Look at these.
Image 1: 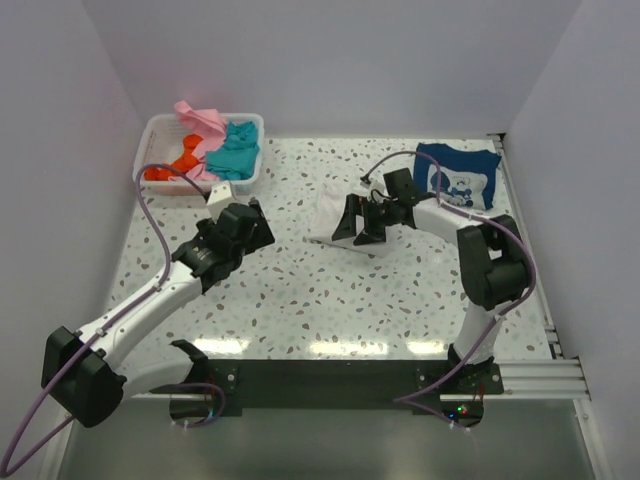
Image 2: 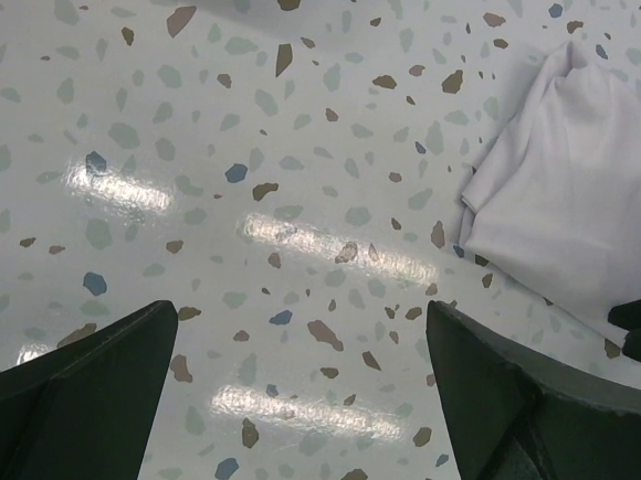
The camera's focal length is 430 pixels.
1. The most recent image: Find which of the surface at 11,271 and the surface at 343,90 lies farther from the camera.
The surface at 343,90.
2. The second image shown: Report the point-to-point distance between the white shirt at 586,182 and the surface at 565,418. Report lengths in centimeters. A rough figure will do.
Approx. 36 centimeters.
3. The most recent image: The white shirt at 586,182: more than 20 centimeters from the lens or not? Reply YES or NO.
YES.
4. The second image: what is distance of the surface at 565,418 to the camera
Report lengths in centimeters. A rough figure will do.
Approx. 7 centimeters.
